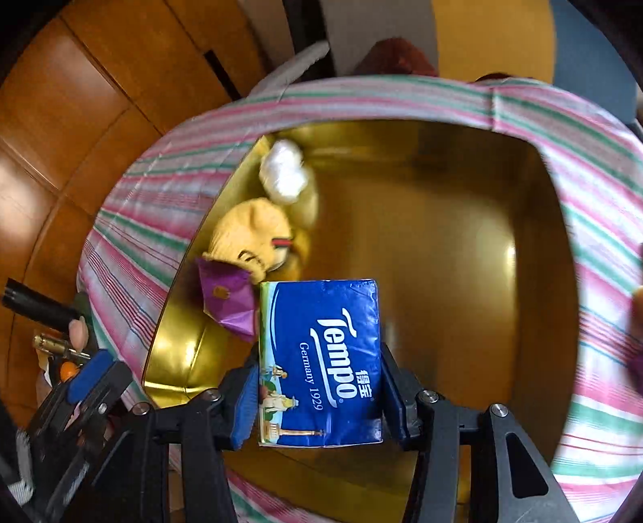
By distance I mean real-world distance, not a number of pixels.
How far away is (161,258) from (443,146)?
34.9cm

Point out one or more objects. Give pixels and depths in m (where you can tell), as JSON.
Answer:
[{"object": "purple packet", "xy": [230, 300], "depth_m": 0.165}, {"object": "tissue pack", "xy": [318, 363], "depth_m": 0.092}, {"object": "gold tray", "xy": [535, 193]}]

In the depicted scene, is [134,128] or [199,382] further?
[134,128]

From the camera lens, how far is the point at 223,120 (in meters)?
0.427

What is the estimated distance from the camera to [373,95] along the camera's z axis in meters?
0.297

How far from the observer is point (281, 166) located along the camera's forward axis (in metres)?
0.213

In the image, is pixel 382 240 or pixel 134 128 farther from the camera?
pixel 134 128

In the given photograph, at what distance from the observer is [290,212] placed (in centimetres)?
23.1

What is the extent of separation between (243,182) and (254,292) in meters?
0.114

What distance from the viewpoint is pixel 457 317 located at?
0.149 metres

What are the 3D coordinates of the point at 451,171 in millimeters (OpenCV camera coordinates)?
(123, -88, 202)

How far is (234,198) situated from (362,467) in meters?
0.243

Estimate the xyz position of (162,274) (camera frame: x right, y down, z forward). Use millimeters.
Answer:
(-199, 13, 266)

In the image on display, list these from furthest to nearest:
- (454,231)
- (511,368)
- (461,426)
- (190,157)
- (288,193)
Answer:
(190,157) > (288,193) > (454,231) > (511,368) > (461,426)

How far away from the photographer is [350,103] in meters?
0.305

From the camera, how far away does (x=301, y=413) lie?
3.34 inches

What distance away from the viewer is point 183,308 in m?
0.178

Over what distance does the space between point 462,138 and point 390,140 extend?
6.8 cm
